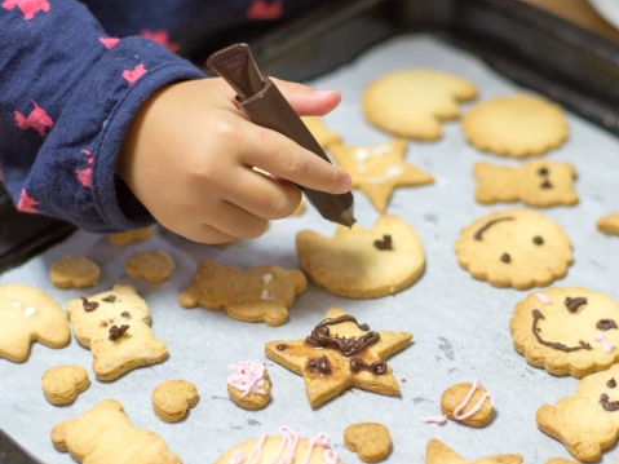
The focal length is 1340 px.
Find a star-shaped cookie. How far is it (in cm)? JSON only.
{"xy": [341, 357], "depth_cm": 54.3}
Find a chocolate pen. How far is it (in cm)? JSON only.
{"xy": [277, 119], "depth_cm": 53.3}
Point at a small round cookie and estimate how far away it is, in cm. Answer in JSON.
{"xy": [363, 259], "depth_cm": 59.1}
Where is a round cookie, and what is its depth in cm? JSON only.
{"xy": [573, 331], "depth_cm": 56.3}
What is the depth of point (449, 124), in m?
0.690
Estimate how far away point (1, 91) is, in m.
0.561
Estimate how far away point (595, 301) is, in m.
0.577
